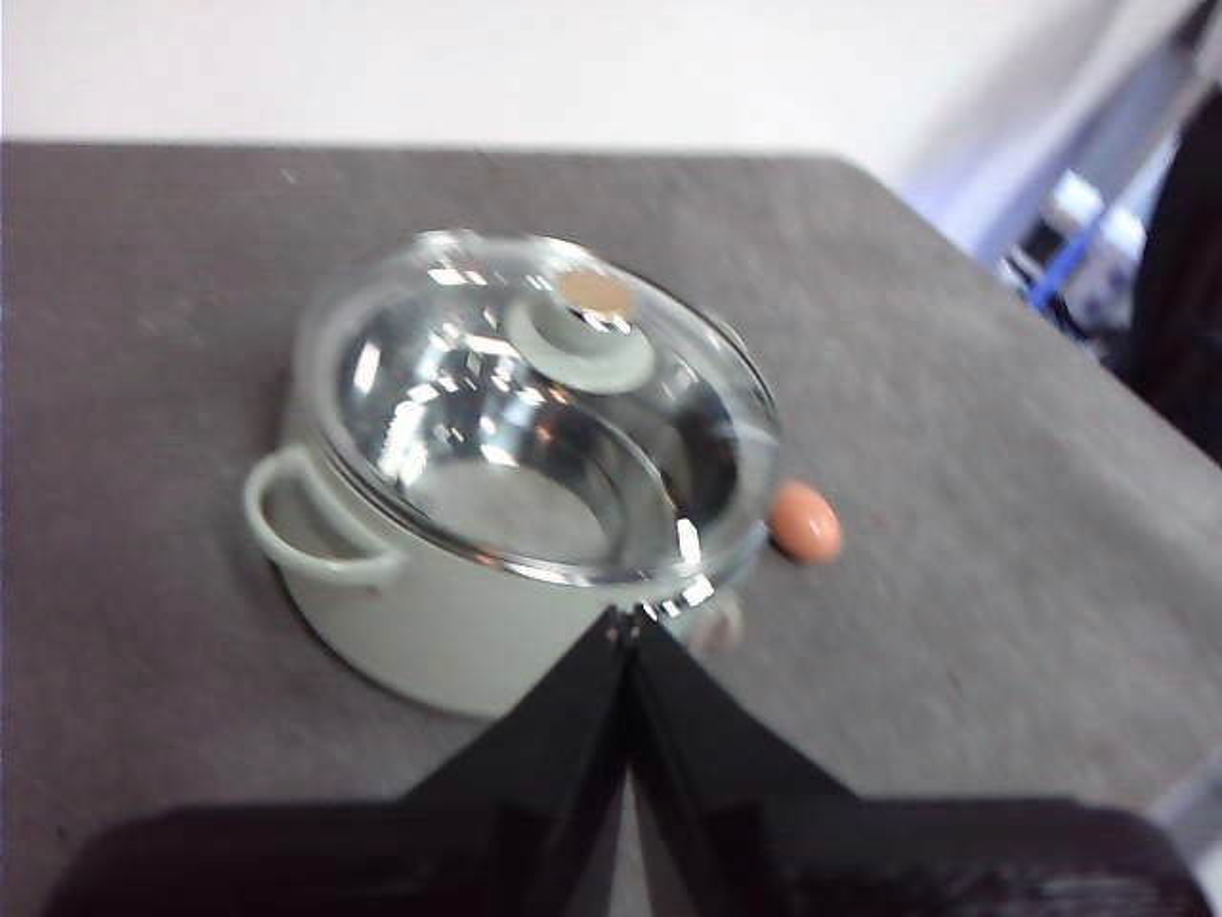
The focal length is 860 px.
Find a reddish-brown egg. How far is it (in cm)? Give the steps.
Location: (804, 524)
Endpoints: (805, 486), (805, 560)
Apparent span = 560 - 486 = 74 px
True span ≈ 5.1 cm
Depth = focal length × true span / apparent span = 860 × 5.1 / 74 = 59.3 cm
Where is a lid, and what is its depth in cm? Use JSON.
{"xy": [520, 400], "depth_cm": 50.6}
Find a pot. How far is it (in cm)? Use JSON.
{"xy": [527, 444], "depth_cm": 52.8}
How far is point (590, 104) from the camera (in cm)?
89.8
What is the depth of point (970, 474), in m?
0.72
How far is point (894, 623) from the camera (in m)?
0.58
